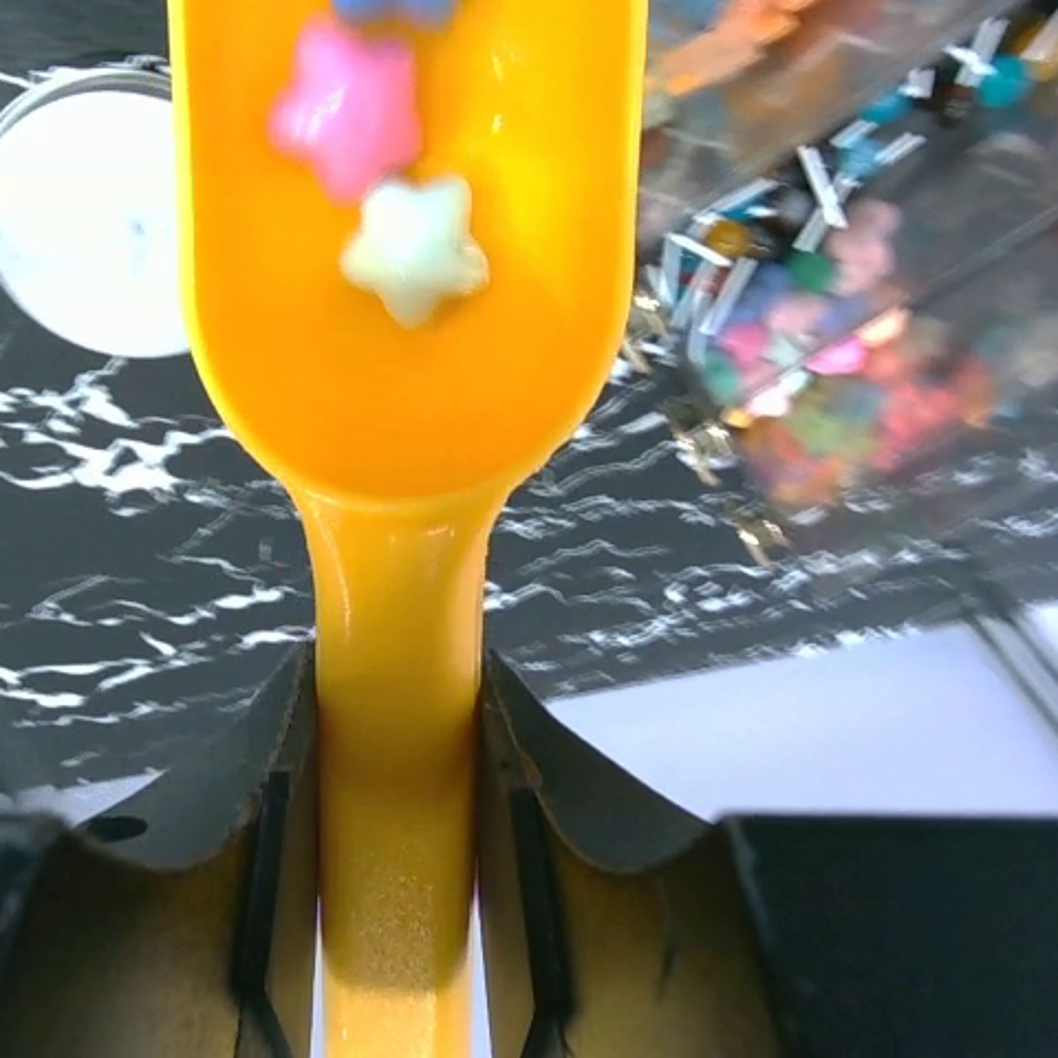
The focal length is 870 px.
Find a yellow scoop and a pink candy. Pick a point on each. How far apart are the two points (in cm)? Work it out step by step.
Yellow scoop: pixel (397, 435), depth ≈ 9.9 cm
Pink candy: pixel (344, 115), depth ≈ 9.3 cm
Gap across the image ≈ 3.4 cm
Depth gap = 9.9 - 9.3 = 0.6 cm
Distance = √(gap across the image² + depth gap²) = √(3.4² + 0.6²) = 3.5 cm
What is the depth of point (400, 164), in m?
0.095
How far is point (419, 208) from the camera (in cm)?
9.4
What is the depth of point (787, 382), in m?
0.352
